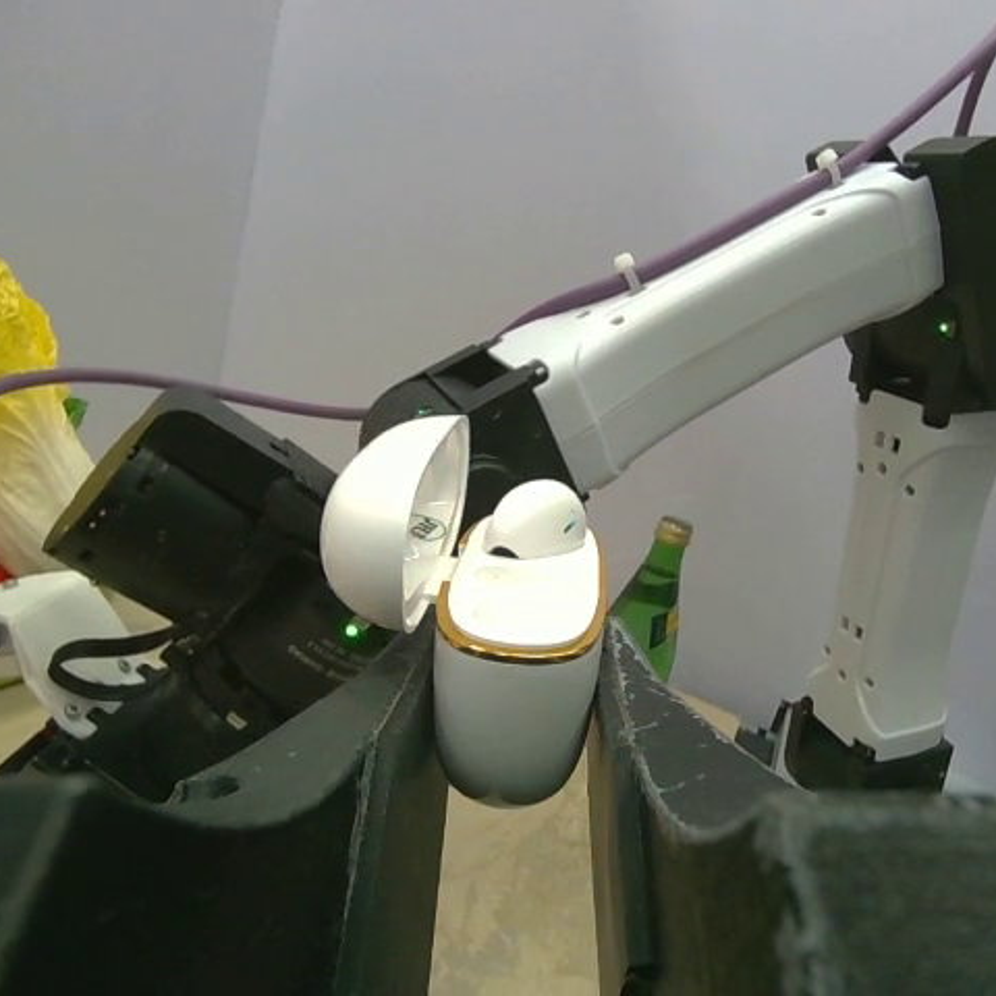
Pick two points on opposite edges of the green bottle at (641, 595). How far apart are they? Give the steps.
Physical size ≈ 4.3 cm
Edges: (621, 593), (676, 600)
Size in pixels = √((676 - 621)² + (600 - 593)²) = 55 px
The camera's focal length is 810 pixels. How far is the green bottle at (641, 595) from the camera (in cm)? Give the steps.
Depth = focal length · physical size / size in pixels = 810 · 4.3 / 55 = 63.3 cm
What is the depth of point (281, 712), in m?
0.282
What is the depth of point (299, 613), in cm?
27.4
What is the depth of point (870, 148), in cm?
34.7
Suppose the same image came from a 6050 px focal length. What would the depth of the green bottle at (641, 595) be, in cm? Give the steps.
Depth = focal length · physical size / size in pixels = 6050 · 4.3 / 55 = 473.0 cm
